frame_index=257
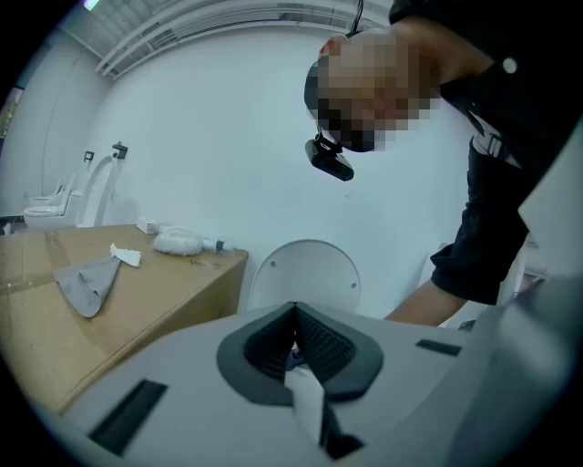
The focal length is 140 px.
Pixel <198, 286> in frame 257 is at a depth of 276 millimeters.
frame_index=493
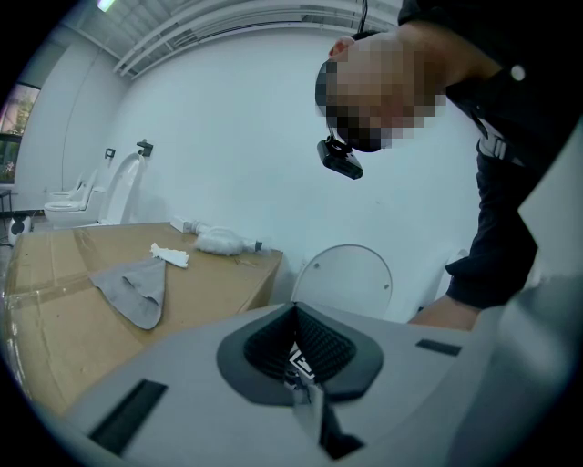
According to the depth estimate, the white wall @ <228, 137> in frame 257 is 571 millimeters from the camera.
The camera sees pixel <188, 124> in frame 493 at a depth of 657 millimeters.
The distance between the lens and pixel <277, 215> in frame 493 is 644 millimeters.
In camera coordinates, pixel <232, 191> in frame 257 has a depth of 592 millimeters.
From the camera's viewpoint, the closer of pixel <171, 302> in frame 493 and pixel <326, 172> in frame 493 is pixel <171, 302> in frame 493.
